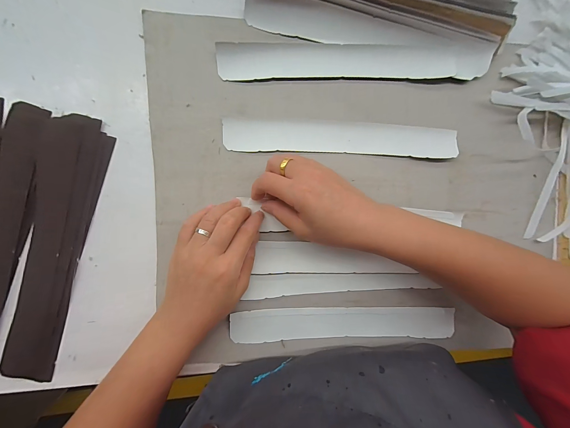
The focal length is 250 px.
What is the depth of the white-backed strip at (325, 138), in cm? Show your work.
Edges: (222, 134), (457, 143)
Real size: about 26.0 cm
Apparent size = sqrt((457 - 222)^2 + (143 - 134)^2) = 235 px
Depth = focal length * real size / apparent size = 250 * 26.0 / 235 = 27.7 cm
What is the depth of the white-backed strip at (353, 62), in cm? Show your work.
Edges: (216, 60), (491, 60)
Real size: about 29.5 cm
Apparent size = 491 - 216 = 275 px
Depth = focal length * real size / apparent size = 250 * 29.5 / 275 = 26.8 cm
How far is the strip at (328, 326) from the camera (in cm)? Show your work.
Edges: (229, 326), (454, 321)
Real size: about 25.9 cm
Apparent size = sqrt((454 - 229)^2 + (326 - 321)^2) = 225 px
Depth = focal length * real size / apparent size = 250 * 25.9 / 225 = 28.8 cm
